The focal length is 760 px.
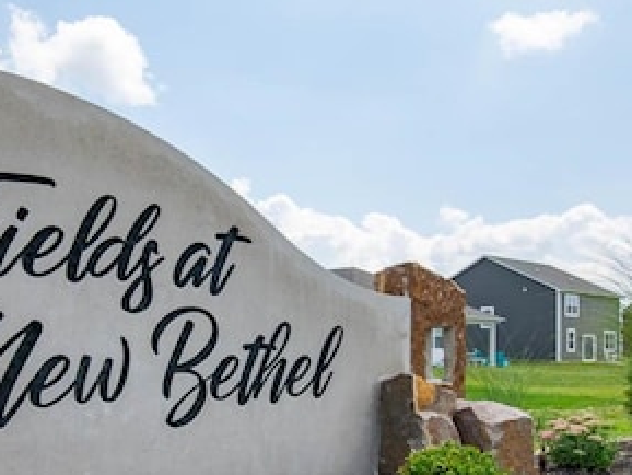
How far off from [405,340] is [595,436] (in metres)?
2.76

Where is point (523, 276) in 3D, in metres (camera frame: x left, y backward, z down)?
(-9.20, -35.42, 1.92)

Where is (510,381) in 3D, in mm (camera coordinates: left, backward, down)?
(-2589, -10450, 1984)

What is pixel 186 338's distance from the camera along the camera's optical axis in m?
4.77

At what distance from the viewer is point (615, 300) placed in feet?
30.1

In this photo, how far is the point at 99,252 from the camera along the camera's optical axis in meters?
4.38

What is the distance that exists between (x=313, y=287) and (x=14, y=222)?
7.70 feet

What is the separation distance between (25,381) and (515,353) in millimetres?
31948

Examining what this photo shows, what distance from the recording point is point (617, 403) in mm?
16566

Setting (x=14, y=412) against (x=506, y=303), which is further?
(x=506, y=303)

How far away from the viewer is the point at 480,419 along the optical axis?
6216mm

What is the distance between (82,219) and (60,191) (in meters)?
0.20

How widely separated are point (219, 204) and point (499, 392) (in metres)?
6.10

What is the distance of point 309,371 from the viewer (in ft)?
18.2

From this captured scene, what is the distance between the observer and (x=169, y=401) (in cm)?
465

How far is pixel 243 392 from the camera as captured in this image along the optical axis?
5.09 m

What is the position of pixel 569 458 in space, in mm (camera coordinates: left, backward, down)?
(-2415, -7444, 2152)

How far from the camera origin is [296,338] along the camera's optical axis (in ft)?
18.0

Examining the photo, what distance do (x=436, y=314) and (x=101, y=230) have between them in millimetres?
3820
